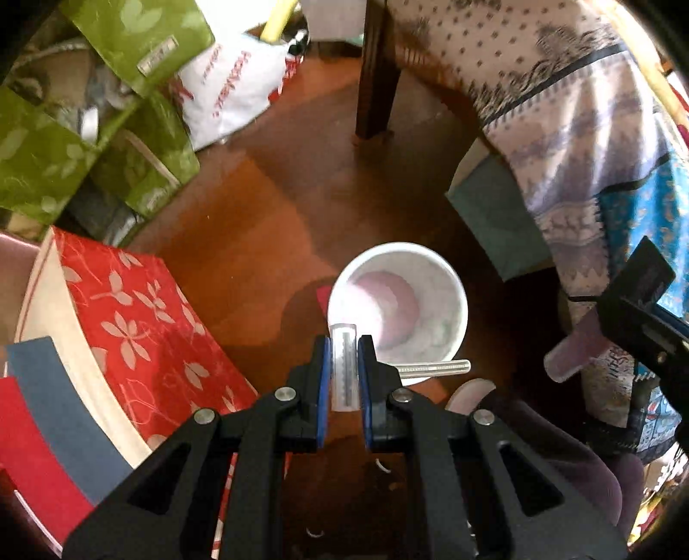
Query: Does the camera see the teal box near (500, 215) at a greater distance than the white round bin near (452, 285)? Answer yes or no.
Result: yes
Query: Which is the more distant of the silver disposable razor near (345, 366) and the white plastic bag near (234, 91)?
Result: the white plastic bag
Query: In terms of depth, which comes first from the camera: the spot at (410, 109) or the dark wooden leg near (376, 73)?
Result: the dark wooden leg near (376, 73)
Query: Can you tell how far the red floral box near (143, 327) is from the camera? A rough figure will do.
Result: 31 cm
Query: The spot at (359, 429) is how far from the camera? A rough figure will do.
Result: 50 cm
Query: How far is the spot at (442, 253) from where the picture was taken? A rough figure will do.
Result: 55 cm
